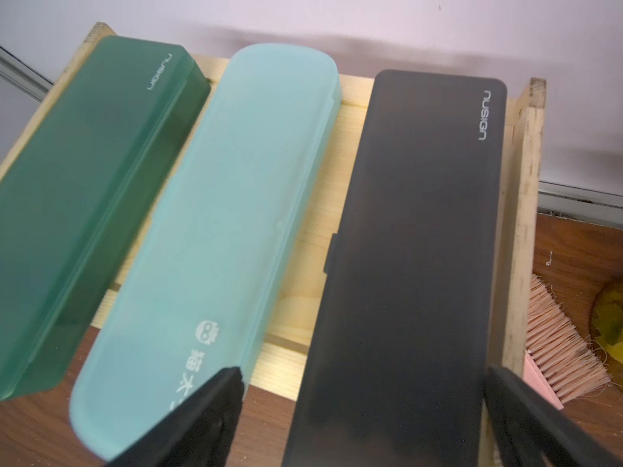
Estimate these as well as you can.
Which way should the gripper drift, right or left, to steer clear of the teal case at x=186, y=323?
Right
Suppose two grippers wait at opposite side edges of the image. Which one, left or right, has the longer reach to the teal case at x=186, y=323?
Right
